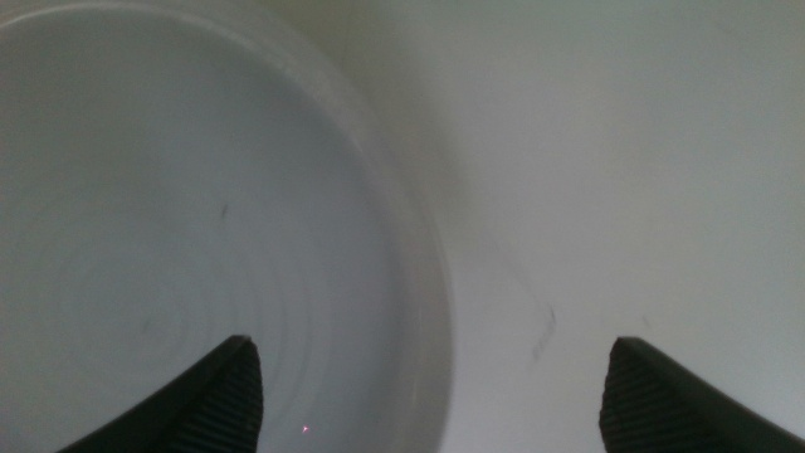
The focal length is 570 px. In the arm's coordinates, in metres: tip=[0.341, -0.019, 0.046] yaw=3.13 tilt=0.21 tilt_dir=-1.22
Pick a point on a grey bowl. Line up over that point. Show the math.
Grey bowl: pixel (165, 227)
Where the gripper would land: (433, 325)
Error right in the image ≈ -0.074 m
Error up in the image ≈ 0.026 m
Image right, in the arm's axes = (cos(yaw), sin(yaw)) = (cos(3.13), sin(3.13)) = (-1.000, 0.012)
Image up, in the arm's axes = (-sin(yaw), cos(yaw)) = (-0.012, -1.000)
Move = error right × image right + error up × image up = -0.074 × (-1.000, 0.012) + 0.026 × (-0.012, -1.000) = (0.074, -0.027) m
New position = tip + move = (0.341, -0.019) + (0.074, -0.027) = (0.415, -0.046) m
Length of the move = √(0.074² + (-0.027)²) = 0.079 m
Lined up before moving (within 0.02 m)? 0.079 ≥ 0.02, so no
